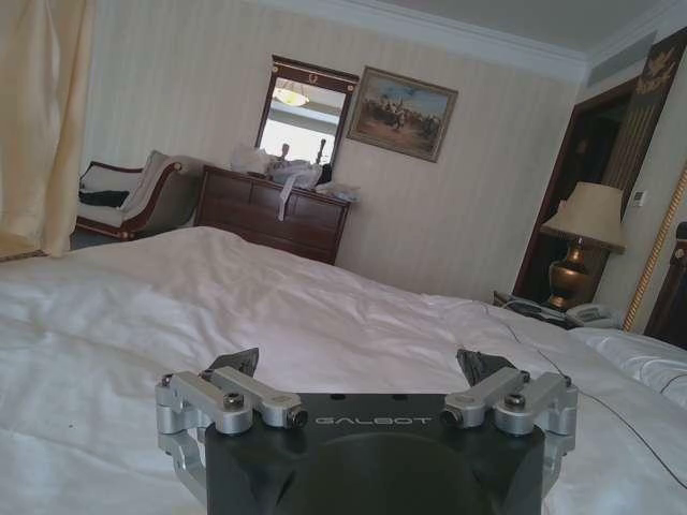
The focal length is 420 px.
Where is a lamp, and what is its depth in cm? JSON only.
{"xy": [587, 220], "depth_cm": 221.0}
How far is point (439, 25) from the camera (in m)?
3.446
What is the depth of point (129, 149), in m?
3.786
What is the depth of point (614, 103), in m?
2.932
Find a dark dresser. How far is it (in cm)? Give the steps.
Location: (239, 203)
Opposite edges: (200, 196), (341, 233)
Size in pixels = √((341 − 200)² + (233 − 196)²) = 146 px
Actual size ≈ 114.7 cm
Depth = focal length × actual size / size in pixels = 420 × 114.7 / 146 = 330.0 cm
